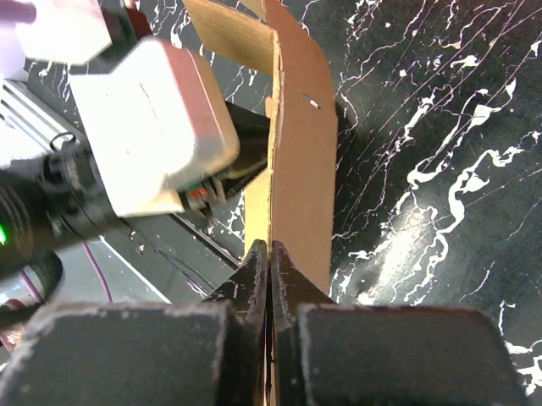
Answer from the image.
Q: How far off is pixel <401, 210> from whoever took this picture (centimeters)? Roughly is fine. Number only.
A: 34
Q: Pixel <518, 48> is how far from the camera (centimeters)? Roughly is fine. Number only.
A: 27
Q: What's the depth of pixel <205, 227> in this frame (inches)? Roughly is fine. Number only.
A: 18
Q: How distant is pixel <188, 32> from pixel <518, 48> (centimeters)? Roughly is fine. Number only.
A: 36
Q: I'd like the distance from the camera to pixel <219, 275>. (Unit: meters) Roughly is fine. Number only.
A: 0.46
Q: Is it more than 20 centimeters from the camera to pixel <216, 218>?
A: Yep.
